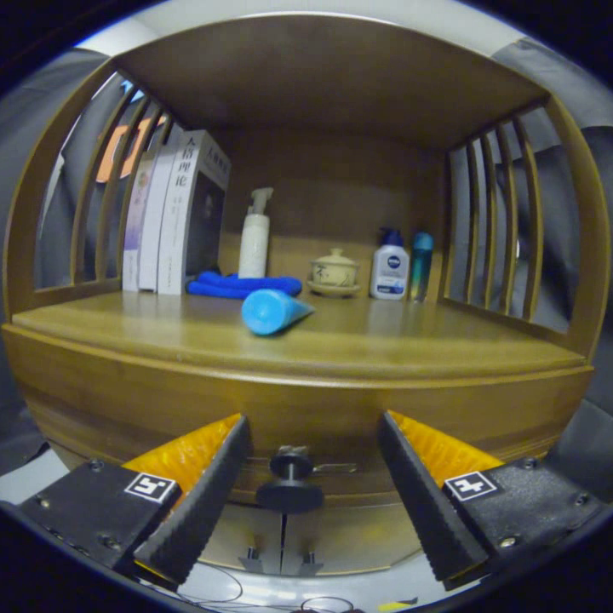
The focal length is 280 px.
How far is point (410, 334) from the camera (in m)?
0.215
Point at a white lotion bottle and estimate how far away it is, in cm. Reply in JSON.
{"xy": [390, 268], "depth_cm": 43.9}
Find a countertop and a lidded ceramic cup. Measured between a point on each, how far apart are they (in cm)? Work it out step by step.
Countertop: pixel (360, 340), depth ≈ 18.6 cm
Lidded ceramic cup: pixel (333, 273), depth ≈ 39.9 cm
Difference in the image plane ≈ 8.5 cm
Depth difference = 39.9 - 18.6 = 21.3 cm
Total distance = √(difference in the image plane² + depth difference²) = √(8.5² + 21.3²) = 22.9 cm
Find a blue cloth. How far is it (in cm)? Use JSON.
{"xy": [241, 286], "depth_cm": 33.6}
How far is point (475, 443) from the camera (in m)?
0.148
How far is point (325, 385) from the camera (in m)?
0.133
